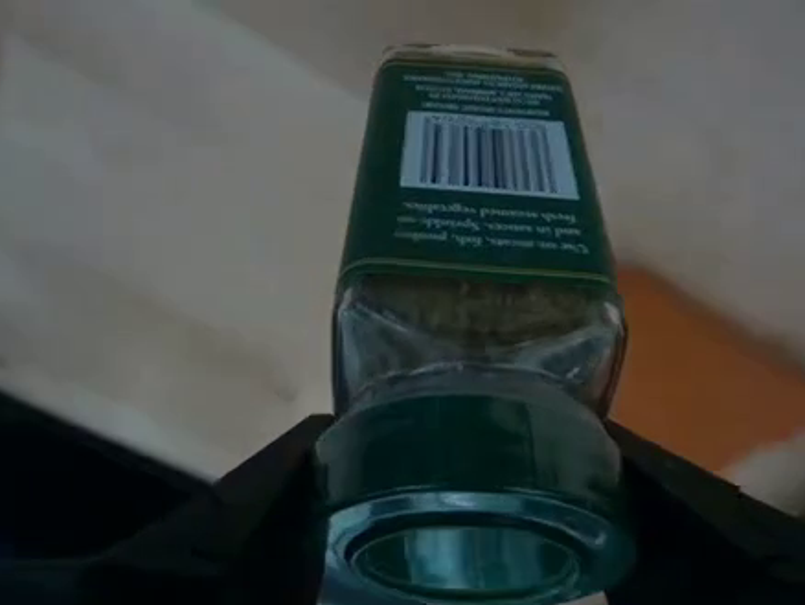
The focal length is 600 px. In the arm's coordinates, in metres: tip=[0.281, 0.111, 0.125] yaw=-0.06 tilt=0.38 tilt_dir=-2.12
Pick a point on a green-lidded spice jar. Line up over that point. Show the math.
Green-lidded spice jar: at (473, 462)
Spot straight below the gripper: (459, 434)
Offset right in the image ≈ 0.003 m
Offset up in the image ≈ 0.030 m (as if seen from straight overhead; perspective puts the point's pixel below the landing spot)
Image right, in the arm's axes = (cos(yaw), sin(yaw)) = (cos(-0.06), sin(-0.06)) = (0.998, -0.060)
Image up, in the arm's axes = (-sin(yaw), cos(yaw)) = (0.060, 0.998)
Move = offset right × image right + offset up × image up = 0.003 × (0.998, -0.060) + 0.030 × (0.060, 0.998) = (0.005, 0.030) m
Goal = tip + move = (0.281, 0.111) + (0.005, 0.030) = (0.286, 0.141) m
Length of the move = √(0.005² + 0.030²) = 0.030 m
Lined up before moving (within 0.02 m)? 0.030 ≥ 0.02, so no
